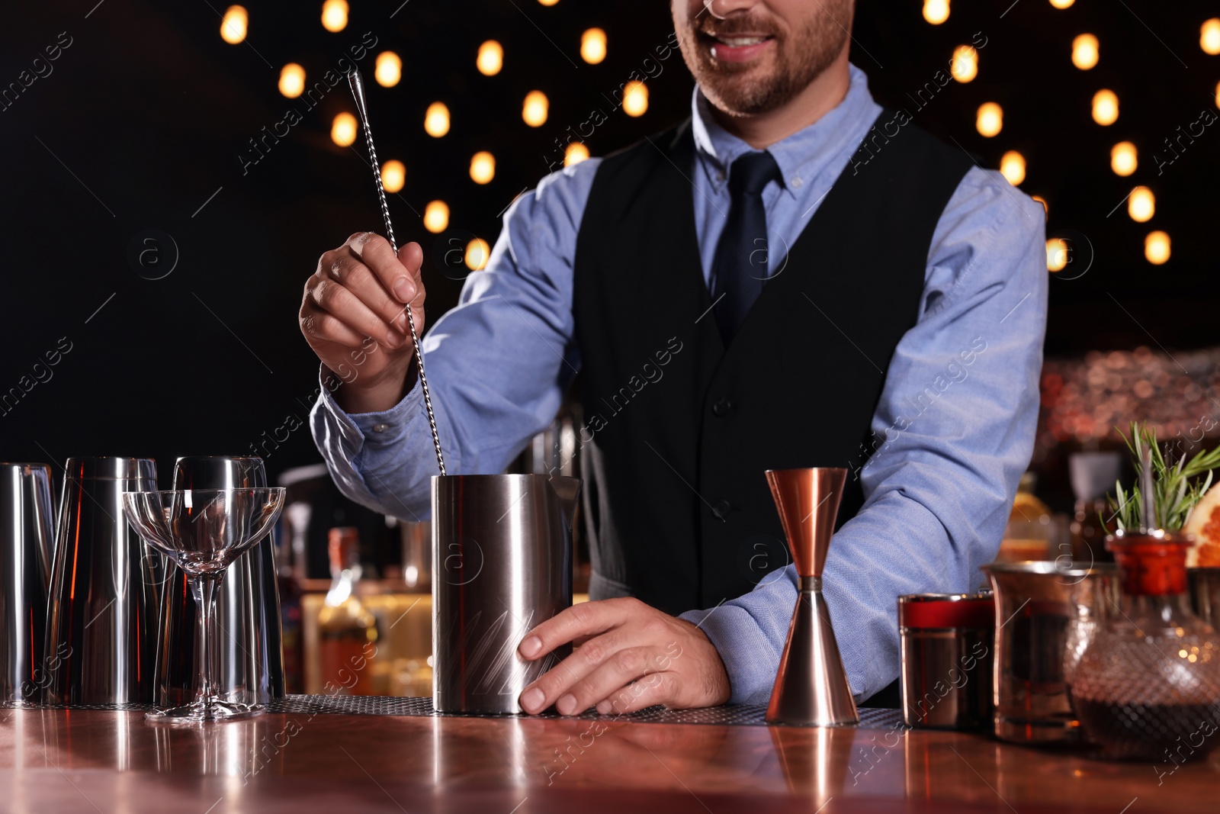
the coupe cocktail glass end-to-end length (metres) = 0.146
the metal shaker at [235, 606] width across (metres) = 0.080
the stainless steel shaker tin at [103, 587] span across (metres) = 0.076
the metal shaker at [235, 606] longest visible dimension (metres) = 0.165
